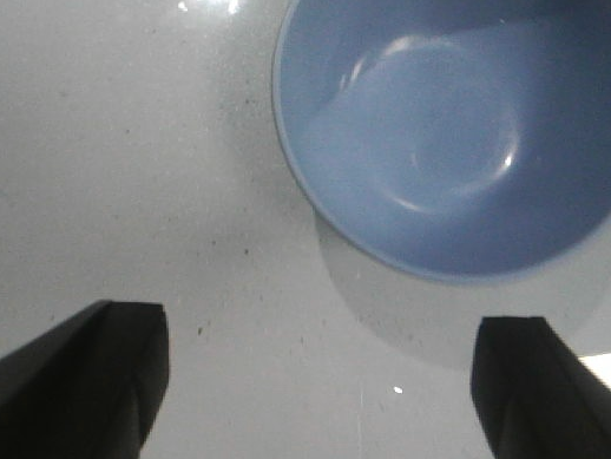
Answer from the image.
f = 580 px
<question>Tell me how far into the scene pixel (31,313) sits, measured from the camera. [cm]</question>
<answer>It's 25.7 centimetres away.</answer>
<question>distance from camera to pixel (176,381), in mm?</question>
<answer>Estimated at 252 millimetres.</answer>
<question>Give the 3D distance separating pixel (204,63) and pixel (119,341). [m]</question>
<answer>Around 0.193 metres, point to point.</answer>
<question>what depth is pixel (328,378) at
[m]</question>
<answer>0.250 metres.</answer>
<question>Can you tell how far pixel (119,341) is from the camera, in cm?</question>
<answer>About 9.8 centimetres.</answer>
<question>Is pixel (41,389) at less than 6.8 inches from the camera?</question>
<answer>yes</answer>
